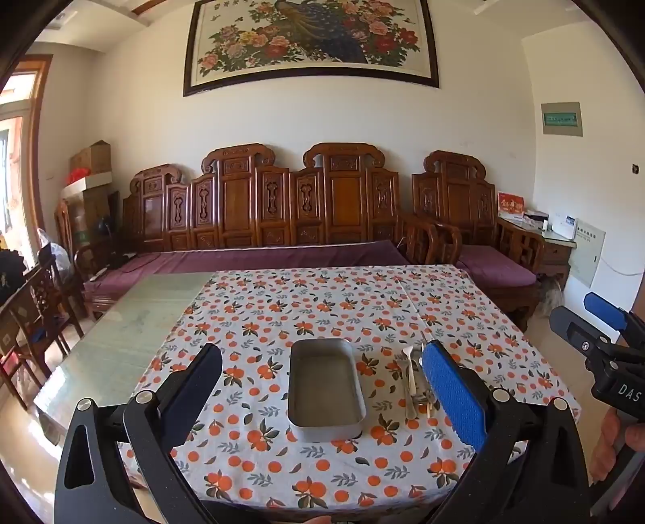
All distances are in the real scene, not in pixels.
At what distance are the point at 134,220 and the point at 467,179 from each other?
2549mm

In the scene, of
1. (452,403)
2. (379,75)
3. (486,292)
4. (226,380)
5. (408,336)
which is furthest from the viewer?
(379,75)

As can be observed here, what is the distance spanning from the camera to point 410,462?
0.287 m

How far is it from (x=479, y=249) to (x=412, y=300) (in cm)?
106.6

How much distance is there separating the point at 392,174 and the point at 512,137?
1192 mm

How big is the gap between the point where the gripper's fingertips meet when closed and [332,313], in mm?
556

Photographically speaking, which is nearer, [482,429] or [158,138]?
[482,429]

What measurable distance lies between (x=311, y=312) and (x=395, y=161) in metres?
1.291

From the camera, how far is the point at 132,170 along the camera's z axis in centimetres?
144.0

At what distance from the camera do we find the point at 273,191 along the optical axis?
1505mm

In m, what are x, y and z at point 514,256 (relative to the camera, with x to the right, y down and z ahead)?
(1.273, -0.115, 1.278)

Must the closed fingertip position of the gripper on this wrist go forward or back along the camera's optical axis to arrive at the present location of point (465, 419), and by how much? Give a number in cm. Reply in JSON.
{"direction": "back", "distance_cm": 6.5}

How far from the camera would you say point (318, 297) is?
29.84 inches

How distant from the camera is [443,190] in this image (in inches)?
58.56

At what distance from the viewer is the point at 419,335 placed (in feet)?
1.886

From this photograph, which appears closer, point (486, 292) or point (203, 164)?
point (486, 292)

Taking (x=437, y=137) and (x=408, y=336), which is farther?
(x=437, y=137)

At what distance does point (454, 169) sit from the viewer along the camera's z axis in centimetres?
145.2

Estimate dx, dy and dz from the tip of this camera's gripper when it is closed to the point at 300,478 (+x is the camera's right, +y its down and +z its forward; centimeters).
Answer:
(-3.3, 26.9, 14.6)

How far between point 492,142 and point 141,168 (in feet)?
9.032

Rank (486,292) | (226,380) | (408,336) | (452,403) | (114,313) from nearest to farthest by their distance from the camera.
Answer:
1. (452,403)
2. (226,380)
3. (408,336)
4. (114,313)
5. (486,292)

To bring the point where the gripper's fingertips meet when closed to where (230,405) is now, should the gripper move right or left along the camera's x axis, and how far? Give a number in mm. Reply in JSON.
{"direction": "left", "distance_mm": 173}

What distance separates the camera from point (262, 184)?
1.493 m

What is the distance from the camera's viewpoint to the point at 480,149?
141.3 cm

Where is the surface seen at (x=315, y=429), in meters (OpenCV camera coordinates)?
(-0.011, 0.229, 0.314)

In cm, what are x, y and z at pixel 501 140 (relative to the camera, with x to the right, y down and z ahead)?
(142.1, -105.6, 136.4)

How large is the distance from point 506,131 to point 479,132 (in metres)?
0.320
